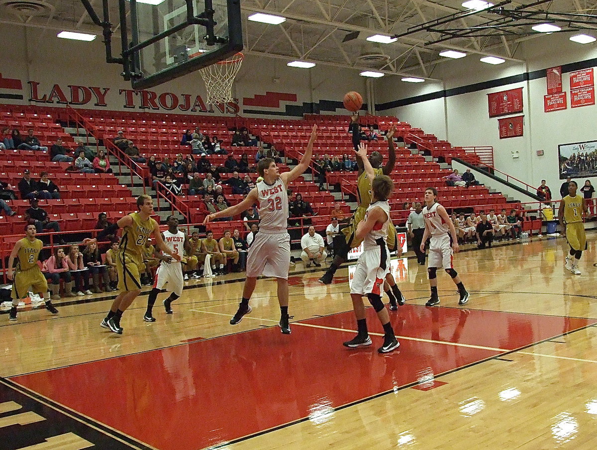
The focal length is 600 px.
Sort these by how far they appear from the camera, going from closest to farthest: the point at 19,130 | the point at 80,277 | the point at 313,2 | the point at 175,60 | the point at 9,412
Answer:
1. the point at 9,412
2. the point at 175,60
3. the point at 80,277
4. the point at 19,130
5. the point at 313,2

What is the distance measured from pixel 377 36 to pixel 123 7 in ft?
48.7

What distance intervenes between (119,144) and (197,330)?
12.6 meters

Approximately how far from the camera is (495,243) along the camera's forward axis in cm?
1952

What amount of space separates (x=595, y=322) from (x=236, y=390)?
4082 millimetres

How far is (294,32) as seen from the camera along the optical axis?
24.9 m

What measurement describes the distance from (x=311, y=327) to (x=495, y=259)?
8.60 m

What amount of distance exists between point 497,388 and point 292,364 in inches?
71.3

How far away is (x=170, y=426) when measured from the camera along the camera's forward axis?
3.91 metres

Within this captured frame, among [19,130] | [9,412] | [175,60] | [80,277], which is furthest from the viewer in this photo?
[19,130]

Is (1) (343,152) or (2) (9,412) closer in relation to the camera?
(2) (9,412)

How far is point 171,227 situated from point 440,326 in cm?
431

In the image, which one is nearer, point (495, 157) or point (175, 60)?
point (175, 60)

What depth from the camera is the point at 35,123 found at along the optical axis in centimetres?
1828

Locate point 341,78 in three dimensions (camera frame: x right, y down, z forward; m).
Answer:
(2.16, -7.36, 30.22)

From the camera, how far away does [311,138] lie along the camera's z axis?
21.2ft

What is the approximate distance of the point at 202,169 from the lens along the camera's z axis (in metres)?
18.7

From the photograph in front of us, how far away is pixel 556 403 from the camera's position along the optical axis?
396 cm

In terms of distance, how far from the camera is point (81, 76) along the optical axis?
22484 mm

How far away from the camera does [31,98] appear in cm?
2102

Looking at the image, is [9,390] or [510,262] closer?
[9,390]

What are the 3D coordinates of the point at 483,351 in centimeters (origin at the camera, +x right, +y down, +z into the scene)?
(169, 116, 550)

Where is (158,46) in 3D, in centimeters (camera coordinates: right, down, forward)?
(-168, -215, 727)
